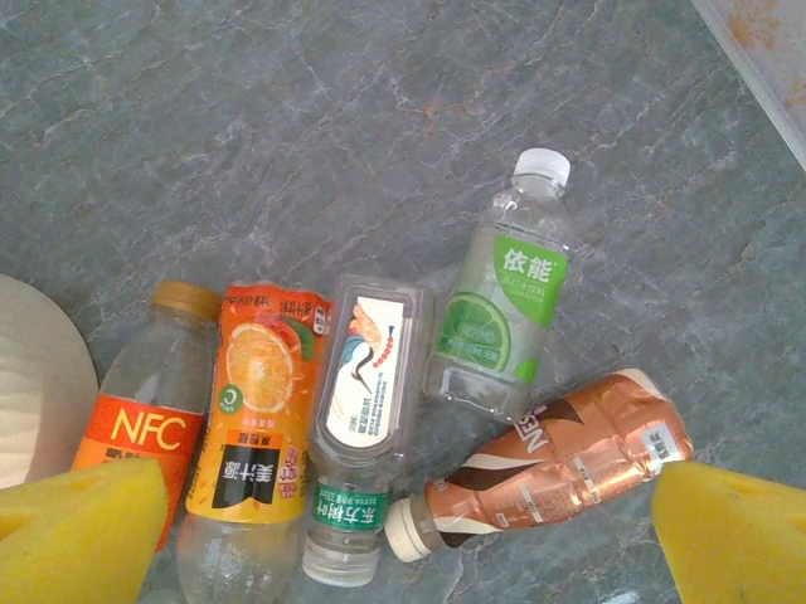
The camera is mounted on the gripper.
In a pixel editor, which arrow, left or right, would you hold to drag a marker placed on the orange-label bottle @ (249, 471) over to the brown bottle @ (600, 441)?
Right
Which direction, right or left, do you sweep the brown bottle @ (600, 441) to get it farther from the gripper, as the camera sees it?
Right
